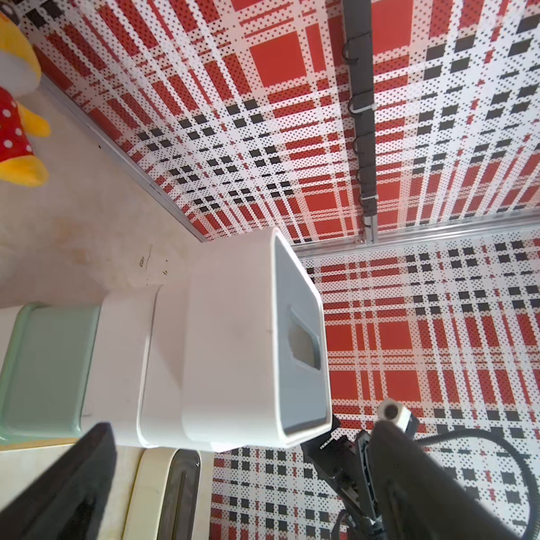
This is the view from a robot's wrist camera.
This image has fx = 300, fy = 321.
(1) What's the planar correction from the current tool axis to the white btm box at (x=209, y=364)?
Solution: left by 1.9 cm / down by 4.0 cm
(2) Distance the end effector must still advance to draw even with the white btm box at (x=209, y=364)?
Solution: 7.2 cm
